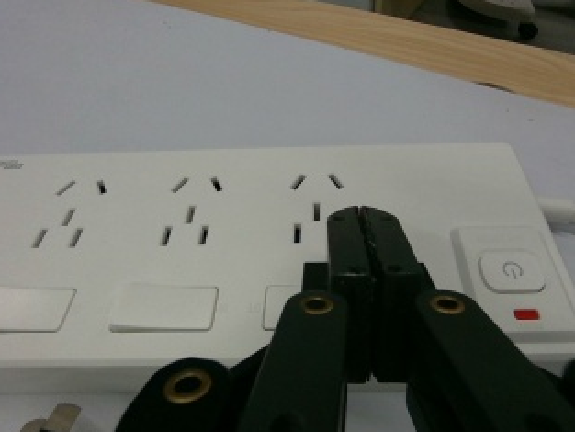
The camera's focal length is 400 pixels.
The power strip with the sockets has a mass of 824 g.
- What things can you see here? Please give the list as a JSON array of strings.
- ["white power strip", "black gripper", "power button", "red indicator", "rocker switches", "white cable", "pale tabletop", "wooden strip"]
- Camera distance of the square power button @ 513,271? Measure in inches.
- 4.4 inches
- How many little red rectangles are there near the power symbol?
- There is one little red rectangle near the power symbol.
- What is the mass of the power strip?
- The power strip has a mass of 824 g.
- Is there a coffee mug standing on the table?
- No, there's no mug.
